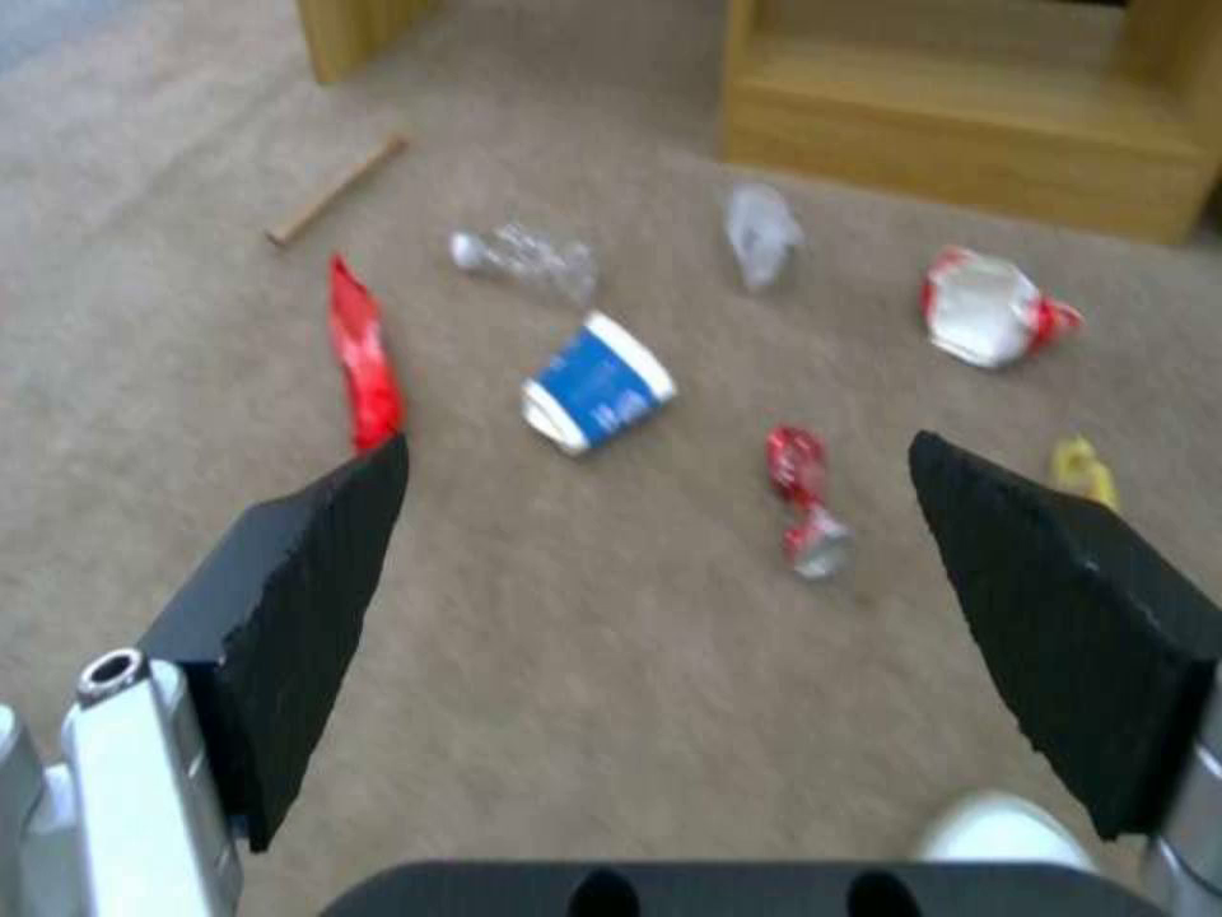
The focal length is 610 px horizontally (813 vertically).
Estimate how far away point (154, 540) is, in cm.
52.7
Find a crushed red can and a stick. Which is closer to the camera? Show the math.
Crushed red can: at (816, 539), depth ~ 47.2 cm
Stick: at (396, 142), depth ~ 90.1 cm
Comparison: 47.2 < 90.1
Closer: crushed red can
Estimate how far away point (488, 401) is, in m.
0.614
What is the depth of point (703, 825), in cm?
40.3
